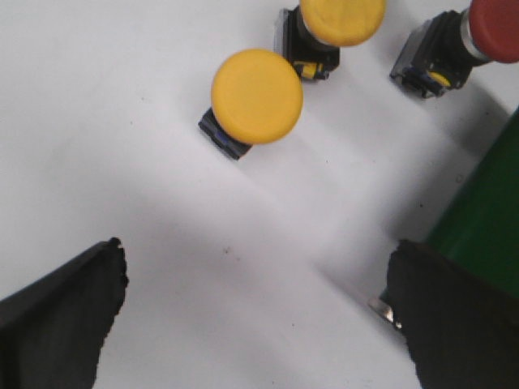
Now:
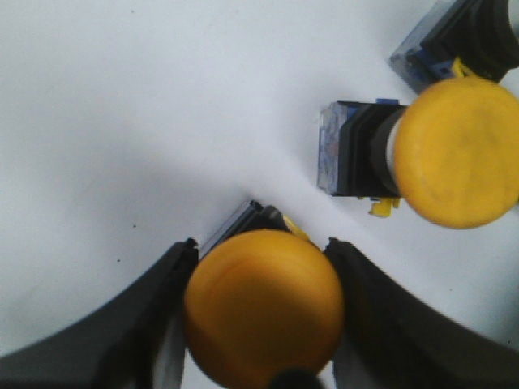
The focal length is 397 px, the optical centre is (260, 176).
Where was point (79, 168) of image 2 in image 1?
[102, 53]
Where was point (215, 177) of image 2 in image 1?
[198, 67]
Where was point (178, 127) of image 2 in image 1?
[172, 30]
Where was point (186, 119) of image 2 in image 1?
[178, 24]
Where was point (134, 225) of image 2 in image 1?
[140, 97]
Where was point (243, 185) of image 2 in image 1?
hidden
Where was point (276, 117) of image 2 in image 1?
[242, 27]
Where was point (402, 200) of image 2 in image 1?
[335, 92]
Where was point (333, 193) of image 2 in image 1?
hidden
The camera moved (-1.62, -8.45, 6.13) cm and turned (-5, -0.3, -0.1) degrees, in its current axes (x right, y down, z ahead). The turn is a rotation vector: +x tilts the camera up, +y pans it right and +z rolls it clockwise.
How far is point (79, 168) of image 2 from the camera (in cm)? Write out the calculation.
Same point in image 1: (102, 53)
Lens distortion: small
Without the rotation = (102, 53) rotated by (5, 0.3, 0.1) degrees = (100, 14)
Shift in y = 14 - 168 = -154 px
Pixels from centre = 14 - 176 = -162 px
Depth = (focal length * move down - pixels from centre * move ahead) / shift = (397 * (-8.45) - (-162) * 6.13) / (-154) = (-3354.65 - (-993.06)) / (-154) = -2361.59 / (-154) = 15.3 cm
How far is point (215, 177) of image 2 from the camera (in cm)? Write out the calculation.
Same point in image 1: (198, 67)
Lens distortion: small
Without the rotation = (198, 67) rotated by (5, 0.3, 0.1) degrees = (199, 29)
Shift in y = 29 - 177 = -148 px
Pixels from centre = 29 - 176 = -147 px
Depth = (focal length * move down - pixels from centre * move ahead) / shift = (397 * (-8.45) - (-147) * 6.13) / (-148) = (-3354.65 - (-901.11)) / (-148) = -2453.54 / (-148) = 16.6 cm
